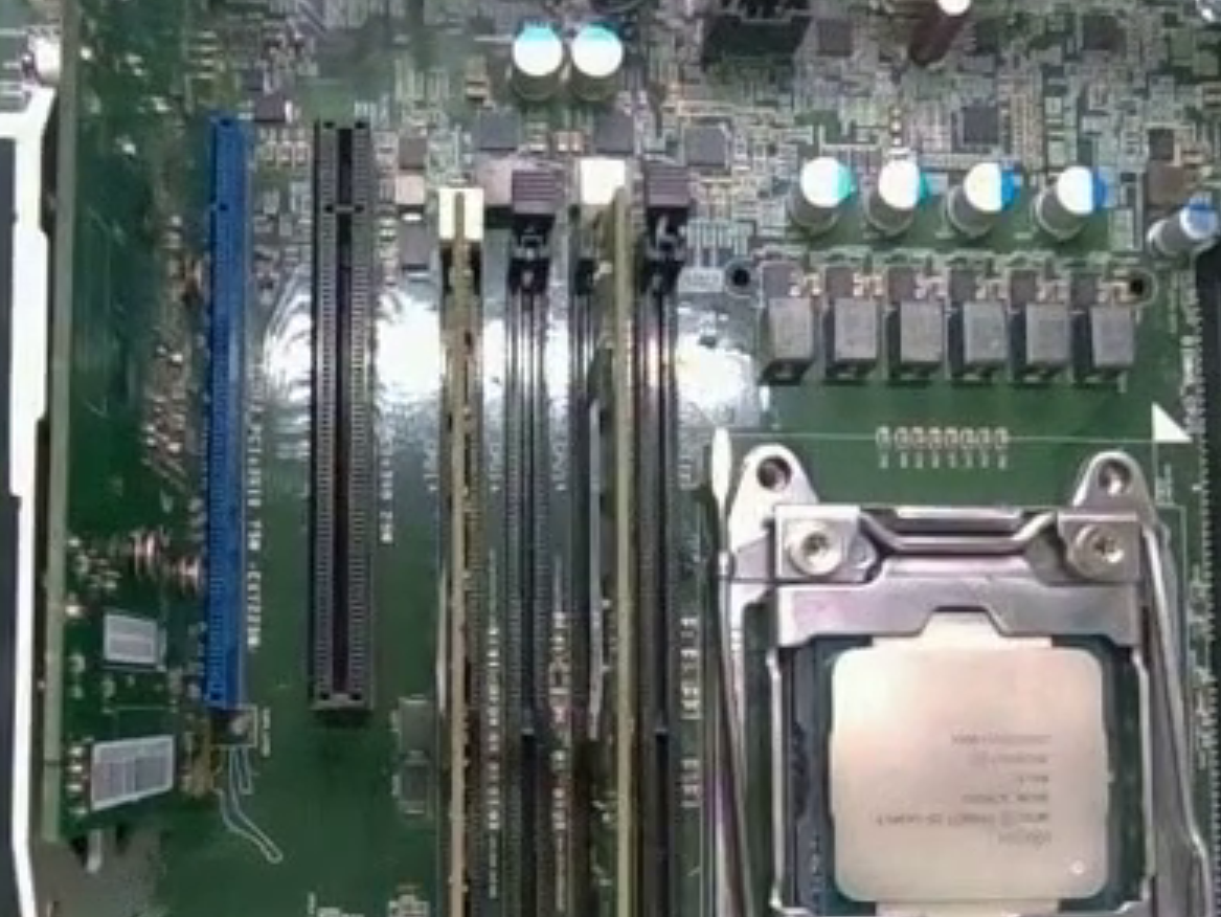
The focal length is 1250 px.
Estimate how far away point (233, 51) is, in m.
0.20
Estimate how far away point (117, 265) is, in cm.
13.9
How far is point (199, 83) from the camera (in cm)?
17.8
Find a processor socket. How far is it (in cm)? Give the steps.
Pixel: (946, 786)
Opposite edges: (708, 772), (1188, 759)
Span in the image = √((1188 - 708)² + (772 - 759)²) = 480 px
True span ≈ 7.7 cm
Distance from the camera = focal length × true span / span in the image = 1250 × 7.7 / 480 = 20.1 cm
